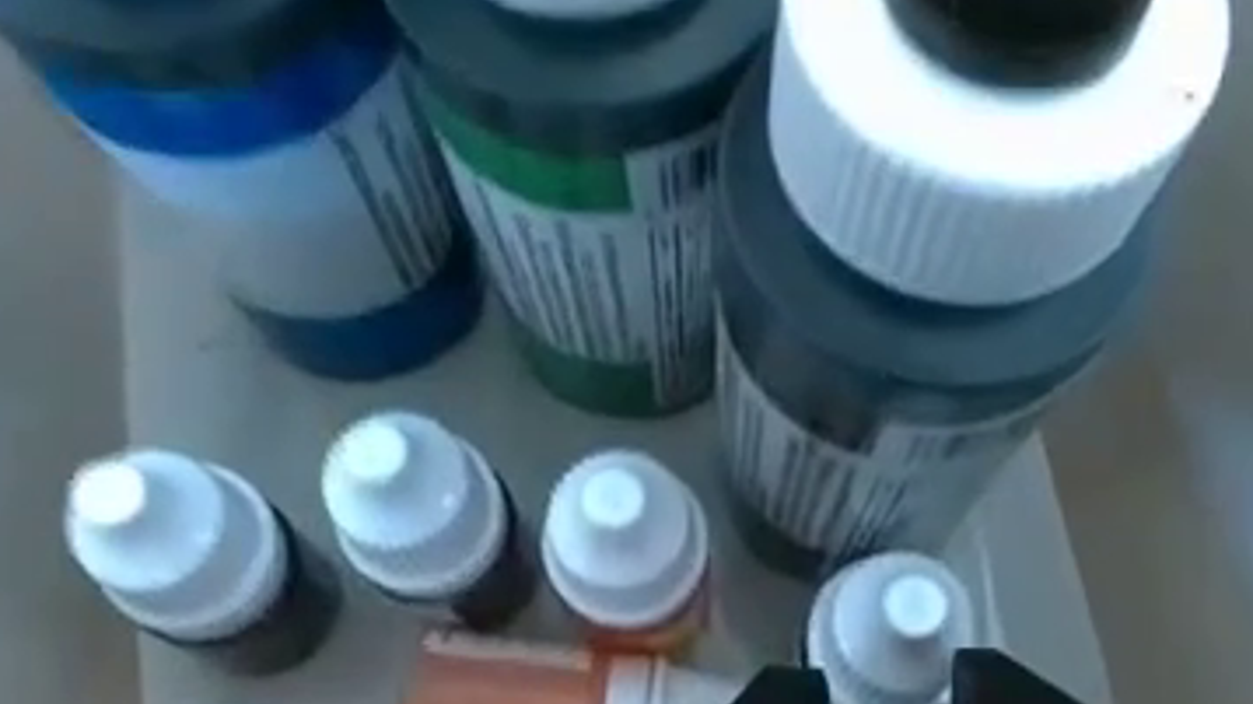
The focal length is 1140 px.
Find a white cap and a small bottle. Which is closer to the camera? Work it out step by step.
White cap: at (971, 190), depth ≈ 6.5 cm
Small bottle: at (187, 548), depth ≈ 11.2 cm
Comparison: 6.5 < 11.2
Answer: white cap
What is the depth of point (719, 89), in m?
0.09
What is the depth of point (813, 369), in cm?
8.6
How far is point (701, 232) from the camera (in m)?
0.11
